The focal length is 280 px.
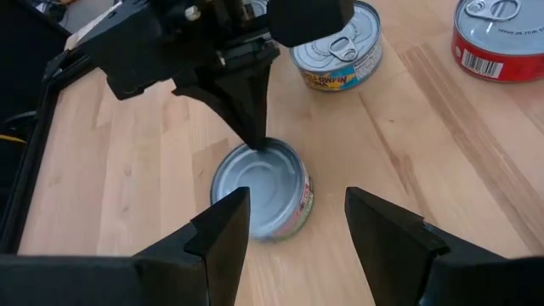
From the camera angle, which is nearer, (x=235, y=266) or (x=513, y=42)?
(x=235, y=266)

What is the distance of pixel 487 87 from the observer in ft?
0.688

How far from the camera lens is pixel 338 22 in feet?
0.464

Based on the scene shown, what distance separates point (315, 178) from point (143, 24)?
6.69 inches

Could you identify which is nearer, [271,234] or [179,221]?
[271,234]

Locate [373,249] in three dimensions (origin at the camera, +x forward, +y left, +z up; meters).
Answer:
(0.086, -0.031, -0.029)

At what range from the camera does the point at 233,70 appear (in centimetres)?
18.6

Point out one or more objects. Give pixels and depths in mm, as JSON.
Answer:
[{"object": "bare-topped tin", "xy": [265, 189], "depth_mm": 219}]

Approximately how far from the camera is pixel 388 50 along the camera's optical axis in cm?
26.0

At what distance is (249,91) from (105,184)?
0.270 m

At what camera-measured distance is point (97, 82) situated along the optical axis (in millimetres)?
479

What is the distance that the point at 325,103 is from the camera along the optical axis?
0.266 m

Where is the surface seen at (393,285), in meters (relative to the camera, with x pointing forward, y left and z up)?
(0.075, -0.033, -0.035)

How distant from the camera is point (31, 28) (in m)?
1.331

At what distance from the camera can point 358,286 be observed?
0.192 metres

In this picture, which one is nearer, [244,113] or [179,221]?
[244,113]

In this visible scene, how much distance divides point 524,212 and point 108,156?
1.441 feet

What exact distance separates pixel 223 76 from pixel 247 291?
16.9cm
